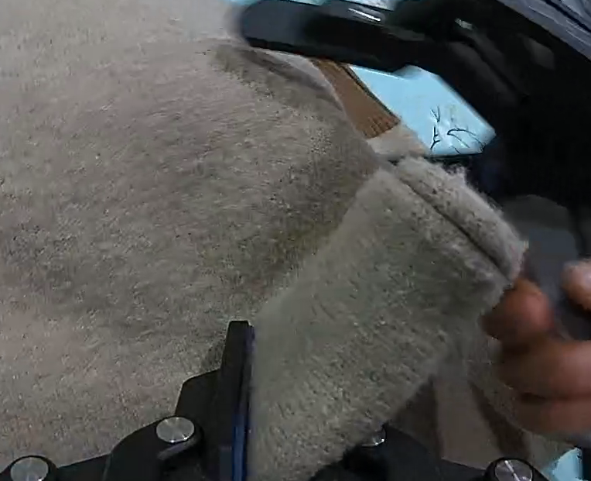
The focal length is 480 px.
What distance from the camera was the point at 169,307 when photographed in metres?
0.135

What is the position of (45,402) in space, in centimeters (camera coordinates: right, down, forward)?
(-6.5, 4.3, 10.8)

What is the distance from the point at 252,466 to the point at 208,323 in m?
0.062

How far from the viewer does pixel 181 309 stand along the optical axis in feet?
0.447

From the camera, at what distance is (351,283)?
3.25 inches

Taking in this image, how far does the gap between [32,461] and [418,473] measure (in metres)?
0.065

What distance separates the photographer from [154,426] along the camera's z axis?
0.081 meters

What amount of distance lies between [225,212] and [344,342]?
0.249 ft

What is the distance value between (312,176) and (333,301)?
7.2cm

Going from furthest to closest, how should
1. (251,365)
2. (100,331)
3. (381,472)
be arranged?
(100,331) → (251,365) → (381,472)

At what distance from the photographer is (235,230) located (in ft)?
0.478

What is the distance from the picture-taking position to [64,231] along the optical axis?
0.431 ft

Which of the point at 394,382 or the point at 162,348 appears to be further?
the point at 162,348

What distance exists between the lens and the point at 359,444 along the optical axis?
8.0 centimetres

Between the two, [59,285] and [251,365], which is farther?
[59,285]

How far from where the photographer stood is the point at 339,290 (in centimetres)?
8.4

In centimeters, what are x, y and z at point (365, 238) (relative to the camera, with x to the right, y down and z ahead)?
(1.2, 0.0, 8.1)

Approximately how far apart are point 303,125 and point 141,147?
0.175ft

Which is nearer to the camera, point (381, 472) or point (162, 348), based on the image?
point (381, 472)

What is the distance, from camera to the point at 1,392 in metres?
0.103

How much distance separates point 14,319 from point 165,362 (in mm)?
45

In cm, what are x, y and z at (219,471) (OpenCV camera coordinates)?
(-1.3, 3.9, 7.4)

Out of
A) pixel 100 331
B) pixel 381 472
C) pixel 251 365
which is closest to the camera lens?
pixel 381 472
